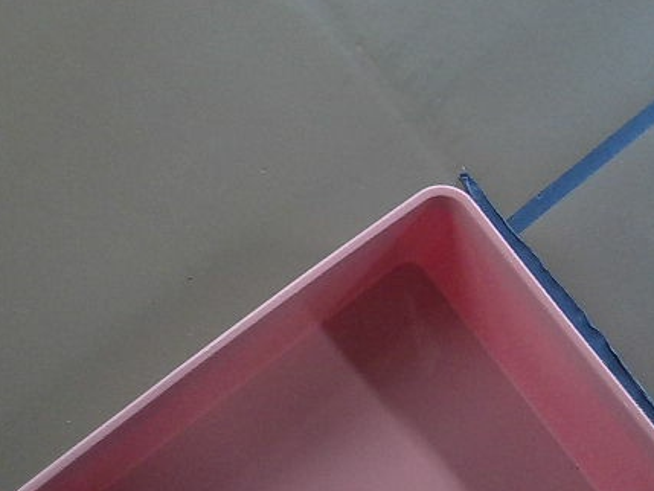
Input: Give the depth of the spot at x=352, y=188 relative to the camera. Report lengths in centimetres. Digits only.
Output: 37.0
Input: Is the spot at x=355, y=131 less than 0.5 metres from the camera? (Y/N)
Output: Y
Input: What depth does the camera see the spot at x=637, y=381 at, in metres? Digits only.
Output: 0.353
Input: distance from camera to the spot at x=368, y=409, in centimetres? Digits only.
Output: 34.7
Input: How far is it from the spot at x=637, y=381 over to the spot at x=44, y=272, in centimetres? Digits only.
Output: 30.4
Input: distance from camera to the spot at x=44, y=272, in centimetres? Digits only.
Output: 36.1
